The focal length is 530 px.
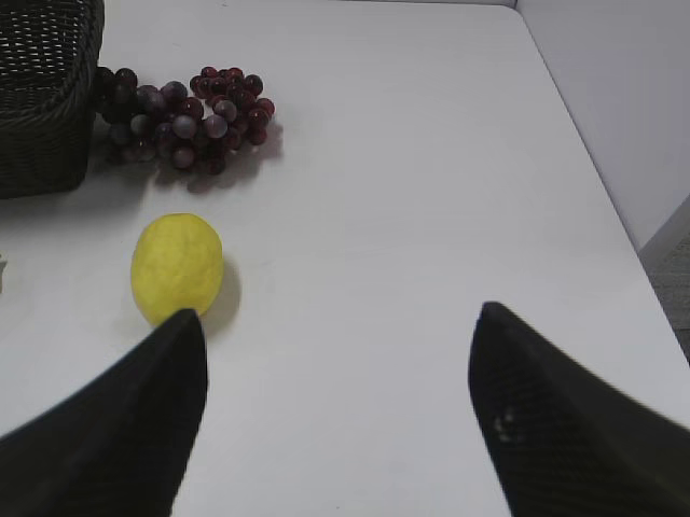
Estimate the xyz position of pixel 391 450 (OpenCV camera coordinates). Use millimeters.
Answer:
(28, 134, 335)

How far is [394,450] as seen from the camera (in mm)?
336

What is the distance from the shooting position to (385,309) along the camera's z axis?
39.8cm

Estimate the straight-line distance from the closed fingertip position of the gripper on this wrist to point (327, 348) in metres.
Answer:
0.261

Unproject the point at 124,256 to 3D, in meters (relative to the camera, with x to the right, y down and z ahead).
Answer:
(-0.177, 0.014, 0.422)

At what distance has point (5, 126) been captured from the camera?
1.196 feet

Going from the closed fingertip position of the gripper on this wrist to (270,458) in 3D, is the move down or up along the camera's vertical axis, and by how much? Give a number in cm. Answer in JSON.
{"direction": "down", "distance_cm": 11.1}

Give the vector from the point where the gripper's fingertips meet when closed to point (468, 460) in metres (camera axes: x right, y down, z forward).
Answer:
(0.077, 0.113, 0.212)

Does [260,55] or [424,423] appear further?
[260,55]

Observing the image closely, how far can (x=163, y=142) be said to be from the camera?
0.439 m

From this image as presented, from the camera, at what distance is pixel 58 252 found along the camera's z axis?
422 mm

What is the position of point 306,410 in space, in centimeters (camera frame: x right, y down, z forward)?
(-2.7, 11.3, 34.9)

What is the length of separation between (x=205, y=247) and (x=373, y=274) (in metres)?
0.132

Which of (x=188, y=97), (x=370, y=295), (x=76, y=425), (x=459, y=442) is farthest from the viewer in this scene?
(x=188, y=97)

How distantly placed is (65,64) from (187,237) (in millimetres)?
301

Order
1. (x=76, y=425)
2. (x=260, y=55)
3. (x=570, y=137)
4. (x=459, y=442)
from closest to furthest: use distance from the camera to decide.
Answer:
(x=76, y=425) < (x=459, y=442) < (x=570, y=137) < (x=260, y=55)

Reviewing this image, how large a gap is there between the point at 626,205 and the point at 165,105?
1.322ft

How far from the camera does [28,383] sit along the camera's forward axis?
0.358 meters

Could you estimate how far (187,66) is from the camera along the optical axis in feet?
1.886

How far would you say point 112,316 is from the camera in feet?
1.275

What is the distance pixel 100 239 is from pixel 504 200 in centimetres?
34.3

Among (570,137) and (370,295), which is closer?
(370,295)

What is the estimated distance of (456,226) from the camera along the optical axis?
44.9 cm

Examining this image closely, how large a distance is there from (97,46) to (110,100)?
0.042 metres

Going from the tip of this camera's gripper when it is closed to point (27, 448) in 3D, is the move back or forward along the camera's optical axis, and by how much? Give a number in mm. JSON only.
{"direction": "back", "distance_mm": 54}

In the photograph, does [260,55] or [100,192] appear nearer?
[100,192]

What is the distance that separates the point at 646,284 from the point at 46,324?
1.484 ft
